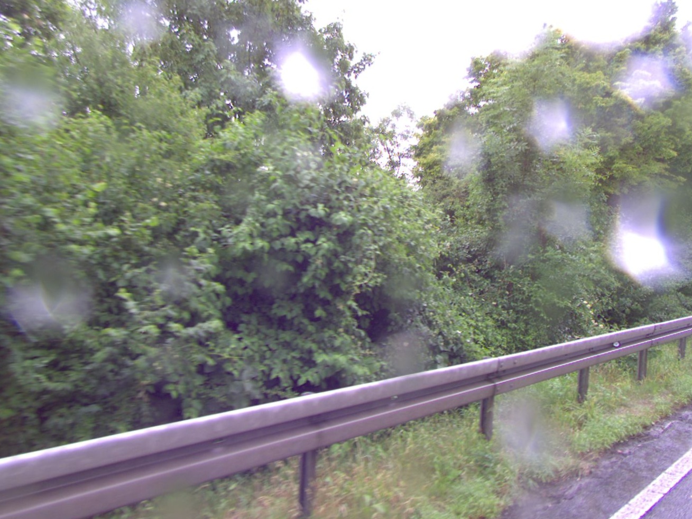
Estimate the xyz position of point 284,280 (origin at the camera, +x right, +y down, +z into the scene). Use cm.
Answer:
(-59, 20, 500)

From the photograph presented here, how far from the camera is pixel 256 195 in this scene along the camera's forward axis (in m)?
4.68

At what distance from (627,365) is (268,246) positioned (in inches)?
223

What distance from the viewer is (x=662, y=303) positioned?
11.8 m

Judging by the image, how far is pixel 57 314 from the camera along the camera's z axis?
3.70 meters

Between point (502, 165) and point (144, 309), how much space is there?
643cm

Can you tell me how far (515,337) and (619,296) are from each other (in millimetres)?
5200

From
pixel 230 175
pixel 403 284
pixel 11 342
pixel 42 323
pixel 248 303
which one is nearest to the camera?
pixel 11 342

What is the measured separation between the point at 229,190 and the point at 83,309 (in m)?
2.06

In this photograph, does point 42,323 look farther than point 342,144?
No

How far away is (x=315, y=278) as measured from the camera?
4529 millimetres

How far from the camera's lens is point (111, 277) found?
3.74 m

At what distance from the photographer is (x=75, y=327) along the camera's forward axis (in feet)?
13.0

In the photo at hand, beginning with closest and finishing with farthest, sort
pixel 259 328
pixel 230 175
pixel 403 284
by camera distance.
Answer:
pixel 259 328 < pixel 403 284 < pixel 230 175

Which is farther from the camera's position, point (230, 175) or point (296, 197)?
point (230, 175)

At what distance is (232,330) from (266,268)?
64cm

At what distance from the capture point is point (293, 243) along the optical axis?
4609 millimetres

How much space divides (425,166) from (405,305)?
10.9 m

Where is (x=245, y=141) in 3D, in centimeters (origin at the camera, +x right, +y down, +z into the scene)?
(-104, -117, 534)

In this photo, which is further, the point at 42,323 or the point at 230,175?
the point at 230,175

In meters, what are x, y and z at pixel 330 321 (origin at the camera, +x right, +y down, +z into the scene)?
(-0.15, 0.55, 4.91)

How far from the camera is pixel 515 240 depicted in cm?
909

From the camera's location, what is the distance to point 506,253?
8892 millimetres
